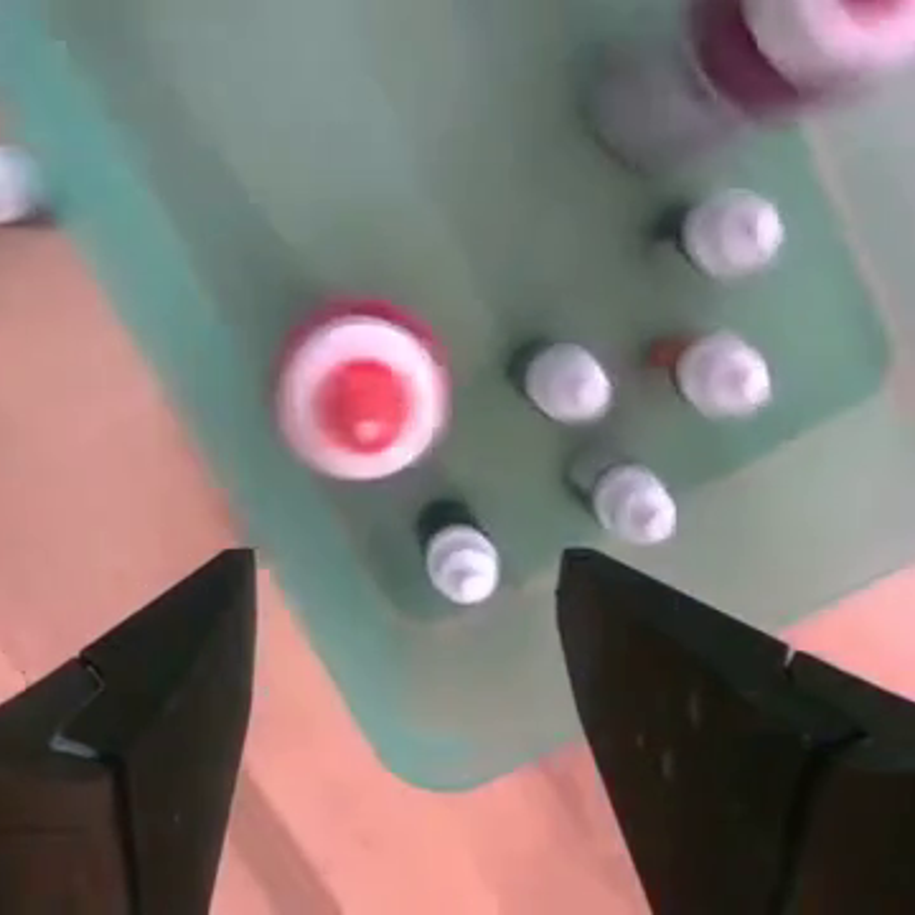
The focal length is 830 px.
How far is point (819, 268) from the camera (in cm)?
23.0
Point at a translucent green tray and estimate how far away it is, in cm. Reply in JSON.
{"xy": [303, 151], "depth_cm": 22.3}
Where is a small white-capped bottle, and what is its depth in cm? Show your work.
Position in the image: (562, 372)
Edges: (564, 344), (564, 423)
Apparent size = 423 - 344 = 79 px
True size ≈ 2.0 cm
Distance = focal length · true size / apparent size = 830 · 2.0 / 79 = 21.0 cm
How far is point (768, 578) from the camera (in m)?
0.249
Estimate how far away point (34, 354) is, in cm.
23.5
